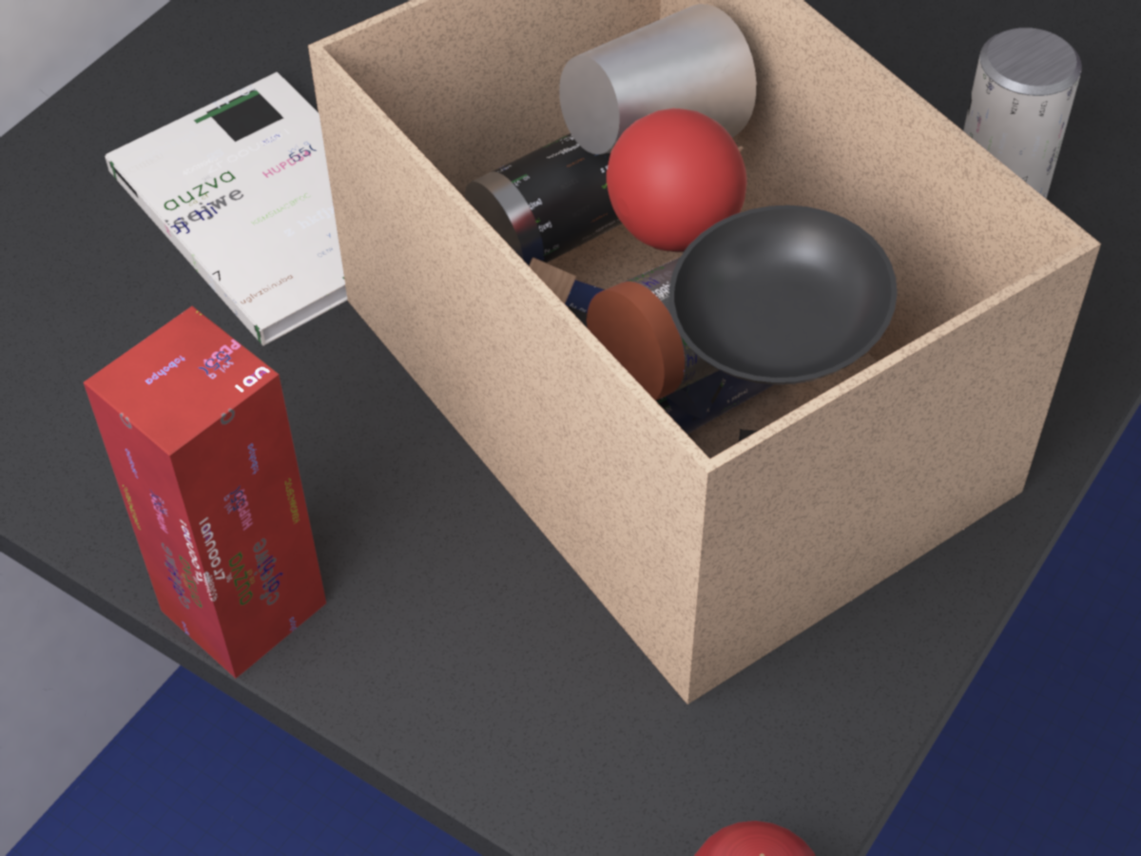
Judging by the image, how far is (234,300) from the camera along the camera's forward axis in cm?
121.3

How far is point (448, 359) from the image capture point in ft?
3.642

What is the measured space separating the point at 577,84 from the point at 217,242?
0.296 m

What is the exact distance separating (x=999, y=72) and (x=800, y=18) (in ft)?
0.584

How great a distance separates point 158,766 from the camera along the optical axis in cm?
191.9

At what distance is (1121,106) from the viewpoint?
1.346 meters

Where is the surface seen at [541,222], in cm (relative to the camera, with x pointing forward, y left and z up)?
(112.0, 1.8, 12.7)

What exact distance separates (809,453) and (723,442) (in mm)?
236

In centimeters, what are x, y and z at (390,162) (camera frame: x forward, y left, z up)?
(103.4, 10.2, 15.1)

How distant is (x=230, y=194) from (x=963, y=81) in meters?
0.548

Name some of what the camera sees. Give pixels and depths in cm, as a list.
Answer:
- book (245,203): 126.8 cm
- can (1024,101): 118.4 cm

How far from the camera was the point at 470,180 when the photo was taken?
1.215m

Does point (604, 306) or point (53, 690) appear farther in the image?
point (53, 690)

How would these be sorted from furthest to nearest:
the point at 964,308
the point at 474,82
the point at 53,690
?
1. the point at 53,690
2. the point at 474,82
3. the point at 964,308

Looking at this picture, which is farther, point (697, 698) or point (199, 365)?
point (697, 698)

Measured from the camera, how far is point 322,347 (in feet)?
3.956

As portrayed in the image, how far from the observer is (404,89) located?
1121mm

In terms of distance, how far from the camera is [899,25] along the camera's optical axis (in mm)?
1404
